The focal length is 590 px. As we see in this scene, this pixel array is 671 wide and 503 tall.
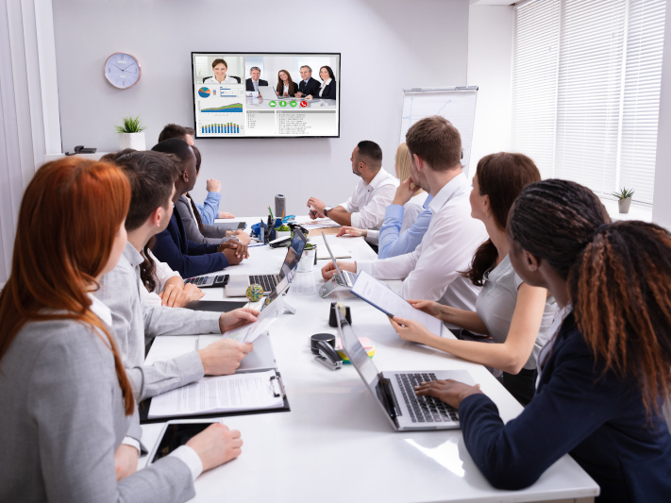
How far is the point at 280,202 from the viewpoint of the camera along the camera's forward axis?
417 centimetres

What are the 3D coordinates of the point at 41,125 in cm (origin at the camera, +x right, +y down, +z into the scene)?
(-251, -108, 500)

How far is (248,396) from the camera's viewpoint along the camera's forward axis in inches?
55.0

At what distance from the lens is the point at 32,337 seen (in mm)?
828

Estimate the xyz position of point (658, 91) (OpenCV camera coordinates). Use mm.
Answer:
(2214, -1101, 4055)

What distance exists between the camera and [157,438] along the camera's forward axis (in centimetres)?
121

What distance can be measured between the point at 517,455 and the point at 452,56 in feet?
18.9

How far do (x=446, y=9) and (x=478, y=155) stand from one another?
153 cm

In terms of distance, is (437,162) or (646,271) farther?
(437,162)

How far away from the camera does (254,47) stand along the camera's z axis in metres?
5.77

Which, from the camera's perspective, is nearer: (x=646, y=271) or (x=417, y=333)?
(x=646, y=271)

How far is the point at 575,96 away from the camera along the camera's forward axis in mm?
5085

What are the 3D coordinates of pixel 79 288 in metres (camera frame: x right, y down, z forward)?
(-0.38, 0.05, 0.87)

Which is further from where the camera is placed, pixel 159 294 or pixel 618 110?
pixel 618 110

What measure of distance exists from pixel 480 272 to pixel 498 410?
2.67 ft

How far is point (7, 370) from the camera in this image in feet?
2.74

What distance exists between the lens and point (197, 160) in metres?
3.81

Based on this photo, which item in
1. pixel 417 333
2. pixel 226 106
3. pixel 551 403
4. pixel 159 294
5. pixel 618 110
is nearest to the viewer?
pixel 551 403

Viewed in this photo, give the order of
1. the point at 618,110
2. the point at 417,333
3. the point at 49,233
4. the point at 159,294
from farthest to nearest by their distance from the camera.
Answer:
1. the point at 618,110
2. the point at 159,294
3. the point at 417,333
4. the point at 49,233

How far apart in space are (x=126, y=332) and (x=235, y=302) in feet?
2.61

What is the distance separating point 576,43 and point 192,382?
482 cm

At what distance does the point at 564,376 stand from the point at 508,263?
817 millimetres

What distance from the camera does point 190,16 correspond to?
5.61 m
